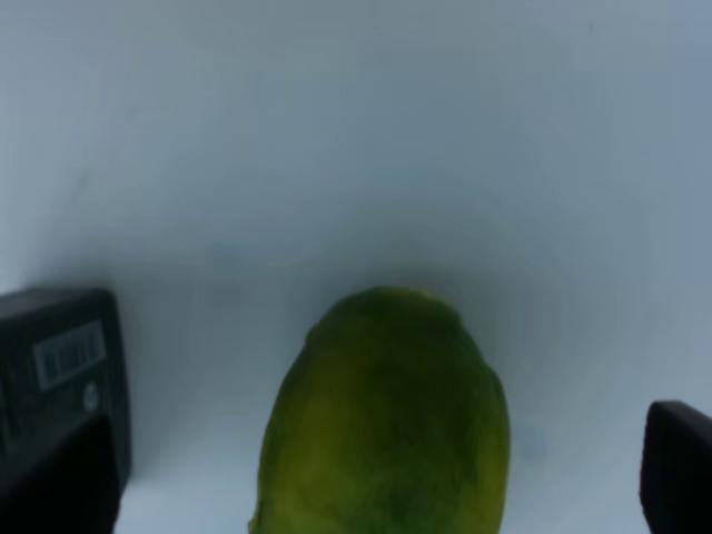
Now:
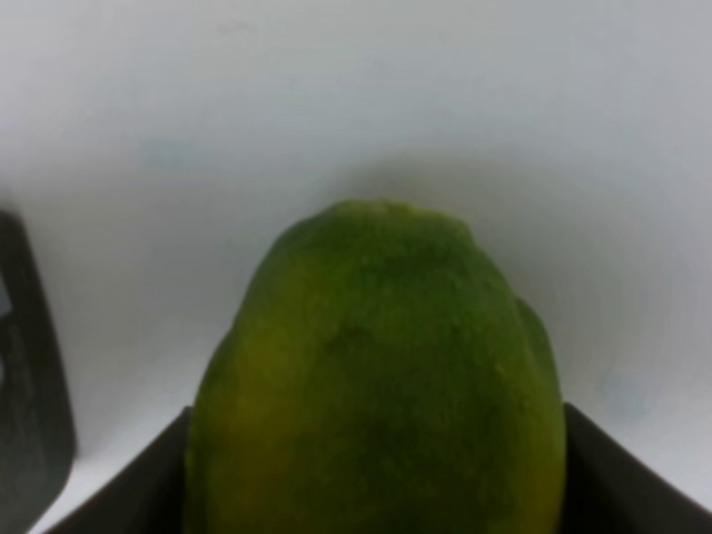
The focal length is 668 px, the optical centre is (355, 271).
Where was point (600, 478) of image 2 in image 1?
on the gripper
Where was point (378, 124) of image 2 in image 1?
[360, 236]
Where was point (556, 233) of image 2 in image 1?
[478, 318]
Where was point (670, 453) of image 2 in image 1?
[560, 486]
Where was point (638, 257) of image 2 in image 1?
[533, 338]
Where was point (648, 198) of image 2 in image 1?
[539, 298]
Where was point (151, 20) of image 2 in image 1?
[215, 161]
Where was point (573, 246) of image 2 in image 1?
[490, 328]
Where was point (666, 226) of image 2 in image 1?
[552, 318]
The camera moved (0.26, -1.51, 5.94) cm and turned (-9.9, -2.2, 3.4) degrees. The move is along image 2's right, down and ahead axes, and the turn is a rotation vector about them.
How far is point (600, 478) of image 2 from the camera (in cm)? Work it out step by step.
In image 1: it moves with the camera, so can't triangulate
Depth by eye ≈ 9.0 cm
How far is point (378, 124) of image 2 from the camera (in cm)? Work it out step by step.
In image 1: (360, 236)
Lens distortion: small
Without the rotation = (360, 236) rotated by (9.9, 2.2, -3.4) degrees = (381, 117)
Parallax in y = 117 − 124 = -7 px, too small to triangulate
Depth by eye ≈ 13.6 cm
